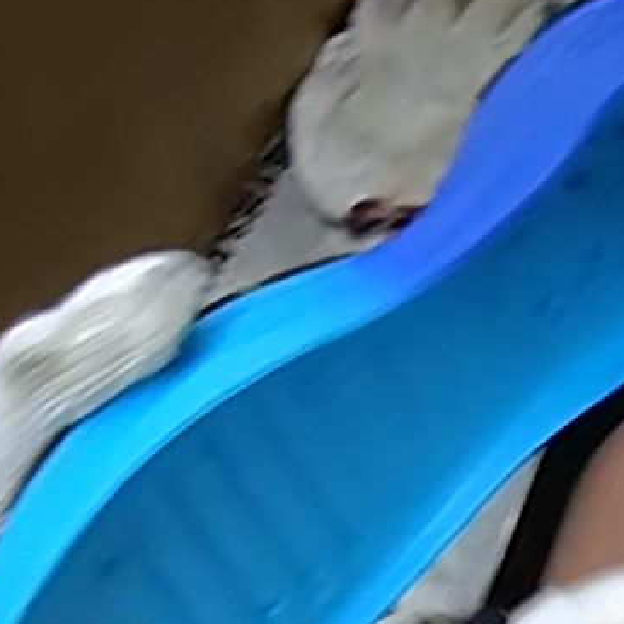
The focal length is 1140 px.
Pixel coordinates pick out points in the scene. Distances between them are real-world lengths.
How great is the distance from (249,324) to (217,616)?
75 mm

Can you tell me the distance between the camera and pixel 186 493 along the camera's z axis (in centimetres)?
26.5

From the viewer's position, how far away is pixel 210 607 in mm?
280

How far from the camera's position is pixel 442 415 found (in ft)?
1.051

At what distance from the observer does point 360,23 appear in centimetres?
68.5

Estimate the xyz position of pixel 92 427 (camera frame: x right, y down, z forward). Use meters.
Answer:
(-0.047, 0.025, 0.247)

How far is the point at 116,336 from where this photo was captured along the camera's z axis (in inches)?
9.58

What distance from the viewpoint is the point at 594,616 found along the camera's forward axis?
237 millimetres

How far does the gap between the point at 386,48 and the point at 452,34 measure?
4.6 centimetres

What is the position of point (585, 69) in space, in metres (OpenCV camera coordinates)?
(0.072, -0.063, 0.300)

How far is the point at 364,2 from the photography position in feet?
2.287

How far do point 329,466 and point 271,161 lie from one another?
37.7 centimetres

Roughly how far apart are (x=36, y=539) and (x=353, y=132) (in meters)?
0.445

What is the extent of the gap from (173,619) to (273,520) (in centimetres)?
3.6

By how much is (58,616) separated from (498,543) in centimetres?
32.7

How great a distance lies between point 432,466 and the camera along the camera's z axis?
32.6 cm

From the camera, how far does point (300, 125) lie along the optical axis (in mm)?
659

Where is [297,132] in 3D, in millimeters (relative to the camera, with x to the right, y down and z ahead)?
(-8, -101, 657)
